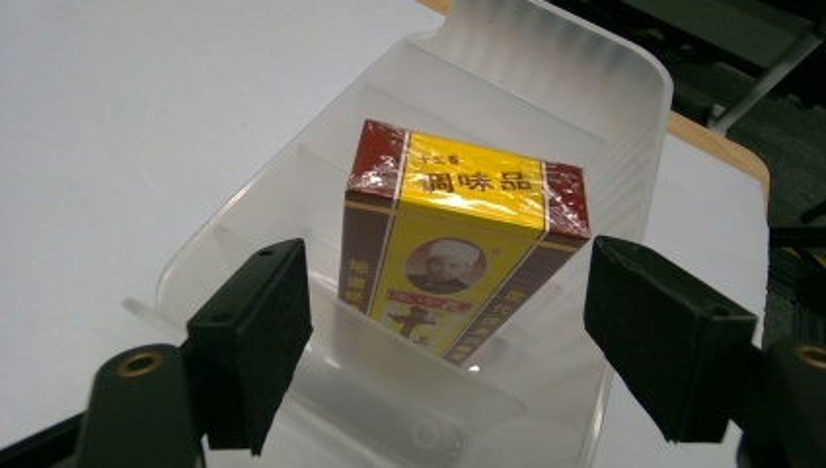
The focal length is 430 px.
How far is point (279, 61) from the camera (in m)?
0.299
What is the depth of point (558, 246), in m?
0.107
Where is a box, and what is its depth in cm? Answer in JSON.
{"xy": [466, 213], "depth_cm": 10.1}
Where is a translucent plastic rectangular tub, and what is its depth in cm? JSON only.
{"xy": [437, 416], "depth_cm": 19.4}
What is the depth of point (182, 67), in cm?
27.7
